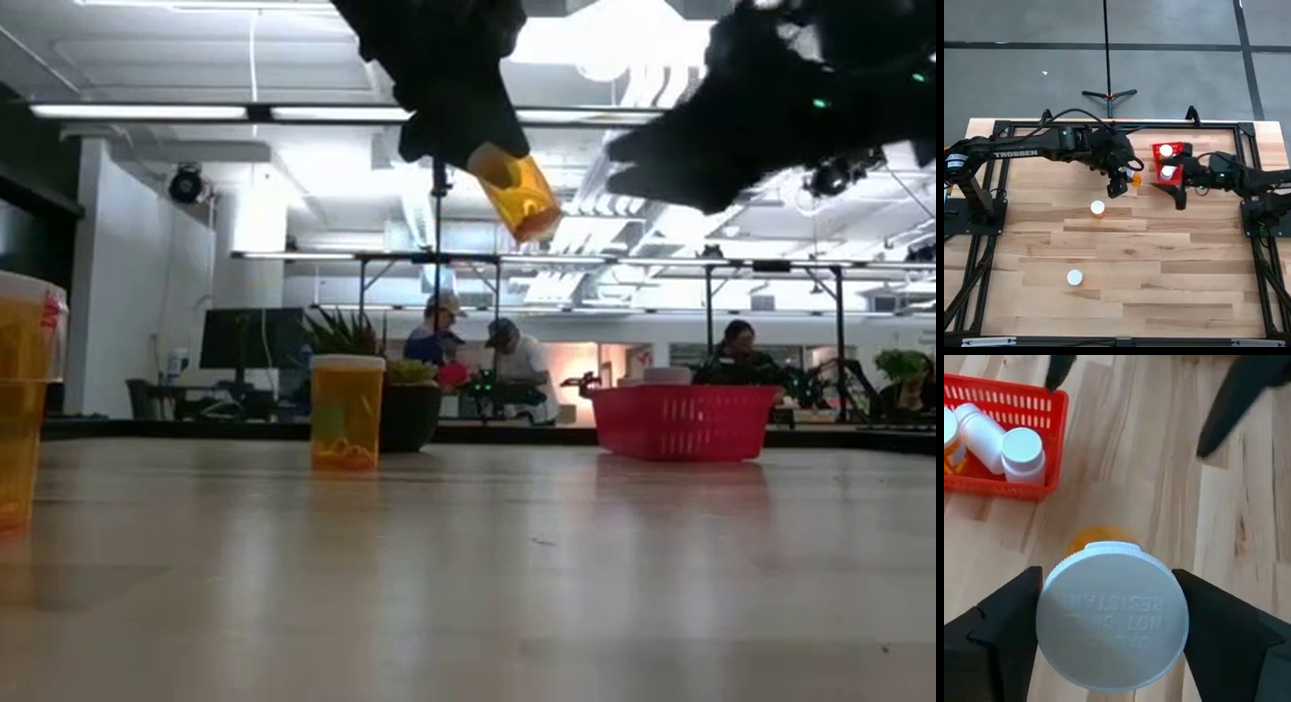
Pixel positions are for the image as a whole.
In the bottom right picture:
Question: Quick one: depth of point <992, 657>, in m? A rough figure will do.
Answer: 0.06 meters

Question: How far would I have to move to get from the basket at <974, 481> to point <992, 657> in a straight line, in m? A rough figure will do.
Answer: 0.25 meters

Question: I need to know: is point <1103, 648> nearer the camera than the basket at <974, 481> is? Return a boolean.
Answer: true

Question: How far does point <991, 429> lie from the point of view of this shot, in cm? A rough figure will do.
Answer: 30 centimeters

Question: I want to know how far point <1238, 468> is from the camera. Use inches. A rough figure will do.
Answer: 16 inches

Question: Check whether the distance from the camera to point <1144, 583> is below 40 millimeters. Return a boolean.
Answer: false

